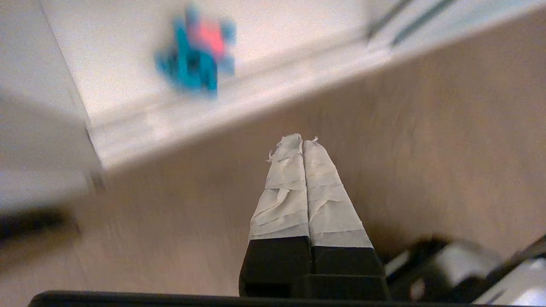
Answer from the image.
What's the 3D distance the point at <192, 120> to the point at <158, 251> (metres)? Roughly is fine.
0.31 metres
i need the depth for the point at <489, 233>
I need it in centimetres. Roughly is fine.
87 centimetres
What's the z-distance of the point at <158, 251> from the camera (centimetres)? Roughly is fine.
64 centimetres
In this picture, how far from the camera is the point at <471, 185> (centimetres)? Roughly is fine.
88 centimetres
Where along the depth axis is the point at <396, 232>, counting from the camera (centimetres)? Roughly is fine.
80 centimetres
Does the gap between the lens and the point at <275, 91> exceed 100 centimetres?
No
